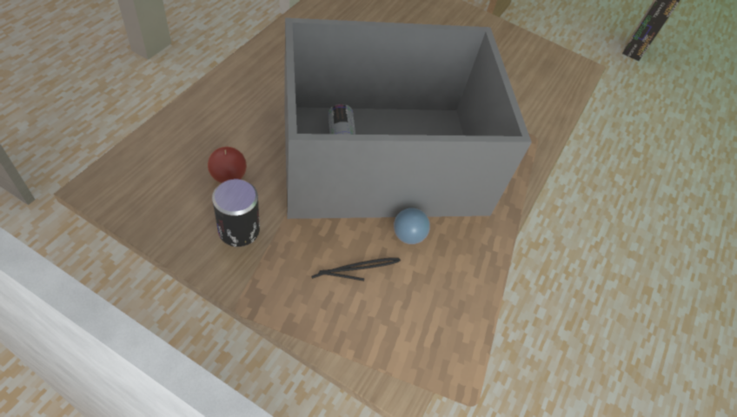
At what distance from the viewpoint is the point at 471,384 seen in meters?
0.887

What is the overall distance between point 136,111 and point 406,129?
5.263 ft

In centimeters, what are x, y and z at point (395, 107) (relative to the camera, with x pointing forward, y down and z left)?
(121.6, -22.5, -6.1)

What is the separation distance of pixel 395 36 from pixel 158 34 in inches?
72.20

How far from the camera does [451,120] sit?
4.016 feet

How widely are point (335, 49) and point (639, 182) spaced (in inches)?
76.74

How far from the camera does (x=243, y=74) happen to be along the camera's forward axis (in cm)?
122.7

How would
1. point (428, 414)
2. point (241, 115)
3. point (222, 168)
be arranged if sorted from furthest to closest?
1. point (428, 414)
2. point (241, 115)
3. point (222, 168)

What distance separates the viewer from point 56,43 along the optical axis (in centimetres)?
252.0

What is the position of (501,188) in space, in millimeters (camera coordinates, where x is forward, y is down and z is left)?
(1015, -36, -248)

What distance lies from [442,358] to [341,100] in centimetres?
58.4

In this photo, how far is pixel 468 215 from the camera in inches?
42.52

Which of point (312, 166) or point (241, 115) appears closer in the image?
point (312, 166)

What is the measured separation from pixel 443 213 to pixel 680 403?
144.7 cm

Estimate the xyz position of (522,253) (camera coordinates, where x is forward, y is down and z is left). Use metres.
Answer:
(2.196, 0.180, -0.619)

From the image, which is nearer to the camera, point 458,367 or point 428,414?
point 458,367

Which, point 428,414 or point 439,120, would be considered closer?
point 439,120

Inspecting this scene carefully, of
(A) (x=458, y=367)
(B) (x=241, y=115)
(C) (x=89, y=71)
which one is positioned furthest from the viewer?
(C) (x=89, y=71)

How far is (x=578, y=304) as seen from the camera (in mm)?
2094

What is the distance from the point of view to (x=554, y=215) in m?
2.327

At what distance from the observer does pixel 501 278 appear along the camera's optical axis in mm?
1009

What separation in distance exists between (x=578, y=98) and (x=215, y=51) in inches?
73.39

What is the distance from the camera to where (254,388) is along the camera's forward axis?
5.766 feet
